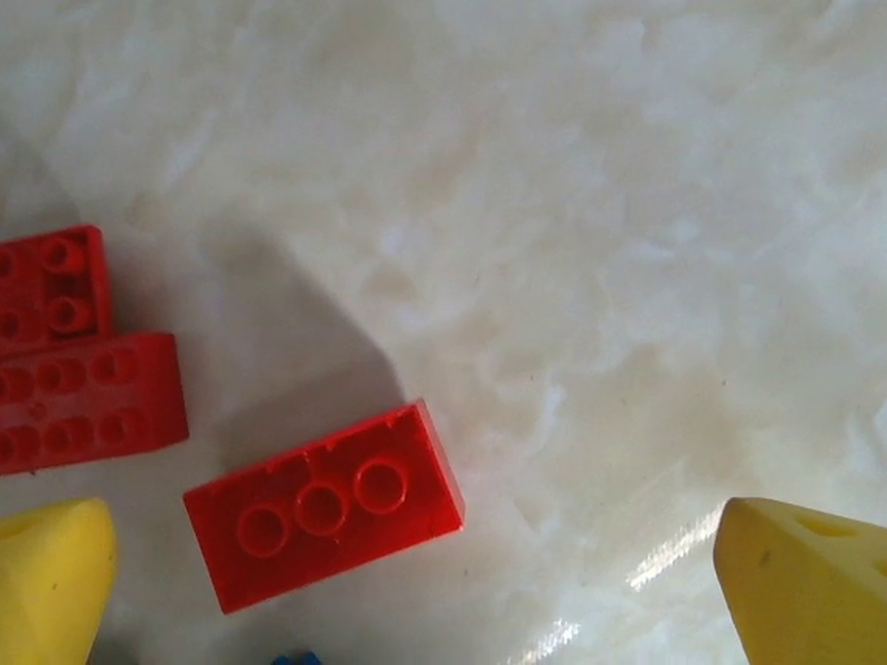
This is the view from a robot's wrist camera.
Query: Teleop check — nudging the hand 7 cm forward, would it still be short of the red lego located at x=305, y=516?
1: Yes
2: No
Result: 2: No
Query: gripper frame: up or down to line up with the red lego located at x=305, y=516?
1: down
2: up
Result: 1: down
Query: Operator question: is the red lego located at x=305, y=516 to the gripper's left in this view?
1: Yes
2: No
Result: 1: Yes
